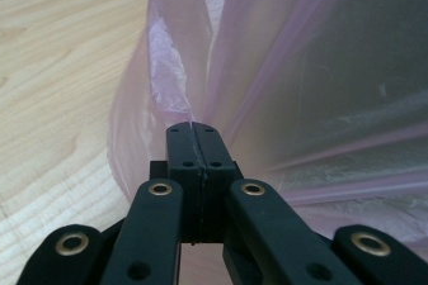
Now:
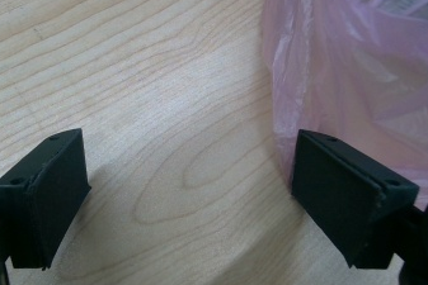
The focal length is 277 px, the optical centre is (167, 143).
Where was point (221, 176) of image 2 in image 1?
out of view
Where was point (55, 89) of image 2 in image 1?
[14, 268]
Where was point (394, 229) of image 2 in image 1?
on the gripper
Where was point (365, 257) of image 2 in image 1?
on the gripper
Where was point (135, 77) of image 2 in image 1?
hidden
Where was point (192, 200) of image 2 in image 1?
out of view
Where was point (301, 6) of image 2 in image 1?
hidden
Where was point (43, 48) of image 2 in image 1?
[7, 226]
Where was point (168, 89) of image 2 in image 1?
hidden
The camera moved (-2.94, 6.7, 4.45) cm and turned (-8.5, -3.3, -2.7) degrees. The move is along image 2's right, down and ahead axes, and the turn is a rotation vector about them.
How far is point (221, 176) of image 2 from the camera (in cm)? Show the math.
In image 1: out of view, so can't triangulate
Estimated depth ~ 10.5 cm
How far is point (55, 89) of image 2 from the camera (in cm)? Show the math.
In image 1: (14, 268)
Lens distortion: small
Without the rotation = (14, 268) rotated by (8.5, 3.3, 2.7) degrees = (37, 212)
Disparity in y = 212 - 89 = 123 px
Pixels from centre = 212 - 143 = 69 px
Depth = (focal length * move down - pixels from centre * move ahead) / disparity = (277 * 6.7 - 69 * 4.45) / 123 = (1855.9 - 307.05) / 123 = 1548.85 / 123 = 12.6 cm
